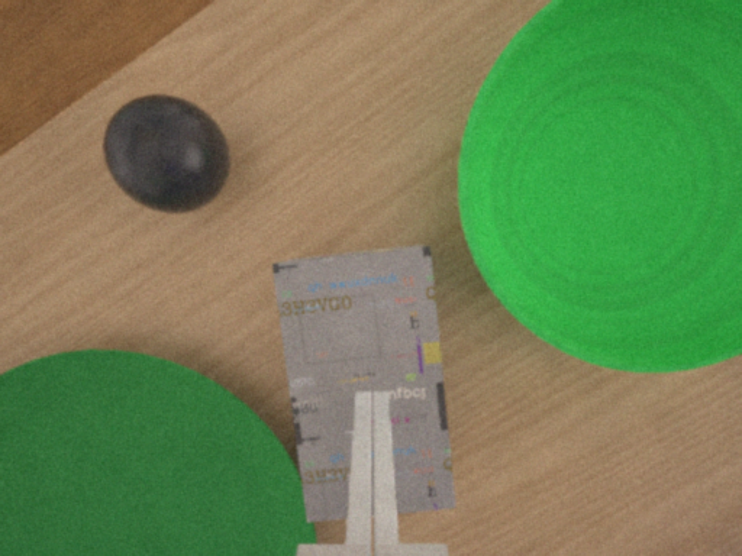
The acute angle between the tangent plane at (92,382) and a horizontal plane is 21 deg.
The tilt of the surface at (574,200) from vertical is 90 deg.
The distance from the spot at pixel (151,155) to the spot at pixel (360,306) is 4.5 in.
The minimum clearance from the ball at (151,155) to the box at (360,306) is 1.8 in.
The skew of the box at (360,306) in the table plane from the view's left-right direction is 84 deg.
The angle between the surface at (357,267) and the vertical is 90 deg.
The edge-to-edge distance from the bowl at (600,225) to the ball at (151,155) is 4.4 in.
